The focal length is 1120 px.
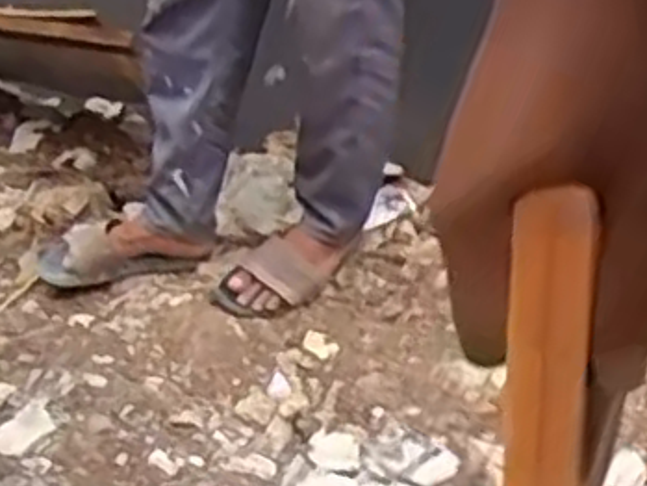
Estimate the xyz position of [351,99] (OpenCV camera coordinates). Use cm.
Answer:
(3.4, -19.0, 151.0)

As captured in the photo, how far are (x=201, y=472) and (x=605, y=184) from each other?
3.691ft

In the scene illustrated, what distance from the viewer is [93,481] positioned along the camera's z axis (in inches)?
52.69

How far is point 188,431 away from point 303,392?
174 mm

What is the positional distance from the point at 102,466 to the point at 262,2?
696 mm

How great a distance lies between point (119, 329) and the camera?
5.403ft

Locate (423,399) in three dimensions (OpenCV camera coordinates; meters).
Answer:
(0.129, 0.205, 1.466)

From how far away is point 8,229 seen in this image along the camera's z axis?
1.863 m

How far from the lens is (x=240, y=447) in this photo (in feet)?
4.630

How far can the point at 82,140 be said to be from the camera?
2193mm

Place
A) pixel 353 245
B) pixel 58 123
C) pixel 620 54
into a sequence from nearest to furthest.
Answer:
pixel 620 54, pixel 353 245, pixel 58 123

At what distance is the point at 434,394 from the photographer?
1472mm

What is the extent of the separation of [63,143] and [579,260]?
1966 mm

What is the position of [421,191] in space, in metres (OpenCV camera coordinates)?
(0.161, -0.083, 1.896)

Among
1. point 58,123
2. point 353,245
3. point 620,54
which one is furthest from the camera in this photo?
point 58,123

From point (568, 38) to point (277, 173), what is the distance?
1.705 meters

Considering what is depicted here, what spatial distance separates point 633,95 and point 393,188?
154.9 cm

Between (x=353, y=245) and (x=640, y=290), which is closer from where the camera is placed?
(x=640, y=290)

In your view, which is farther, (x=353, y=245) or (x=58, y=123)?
(x=58, y=123)

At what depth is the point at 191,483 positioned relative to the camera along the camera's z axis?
4.395 ft

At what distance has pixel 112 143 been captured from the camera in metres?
2.171

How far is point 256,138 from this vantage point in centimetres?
220.4
